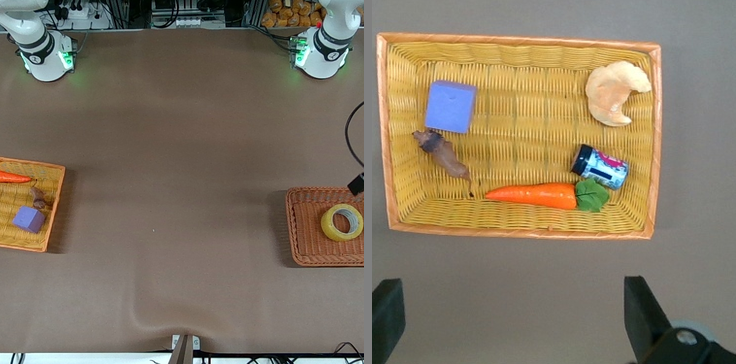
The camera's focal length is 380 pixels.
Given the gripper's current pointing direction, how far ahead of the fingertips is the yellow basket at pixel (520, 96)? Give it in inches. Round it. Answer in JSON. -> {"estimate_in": 17}
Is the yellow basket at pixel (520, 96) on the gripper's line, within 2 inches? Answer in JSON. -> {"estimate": false}
